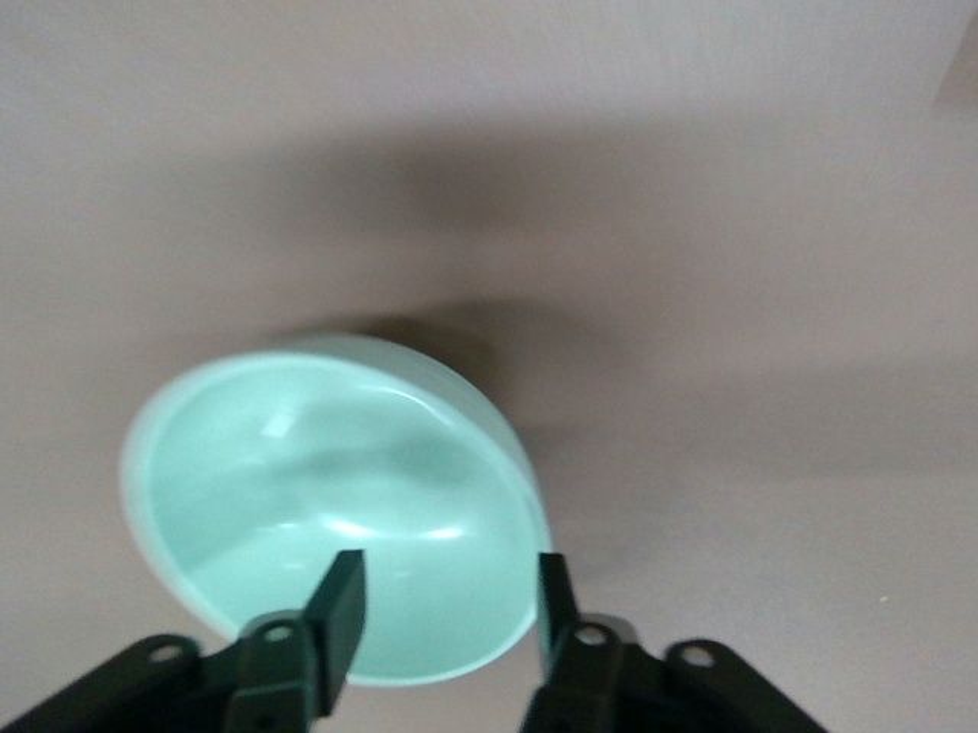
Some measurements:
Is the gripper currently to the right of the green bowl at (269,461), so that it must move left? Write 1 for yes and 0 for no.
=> 1
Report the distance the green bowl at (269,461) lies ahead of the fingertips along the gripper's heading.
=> Around 6.0 cm.
